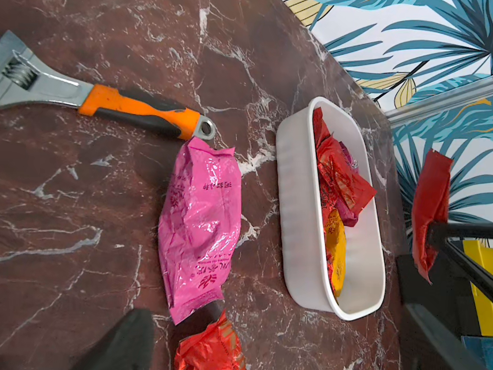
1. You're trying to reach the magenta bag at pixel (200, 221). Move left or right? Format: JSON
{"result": "left"}
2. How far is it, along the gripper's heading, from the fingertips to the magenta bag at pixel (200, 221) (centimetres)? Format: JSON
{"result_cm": 12.8}
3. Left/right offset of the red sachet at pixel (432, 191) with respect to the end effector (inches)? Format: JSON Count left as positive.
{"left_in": -5.6}
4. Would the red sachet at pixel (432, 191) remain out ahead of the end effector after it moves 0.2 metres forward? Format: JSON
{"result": false}
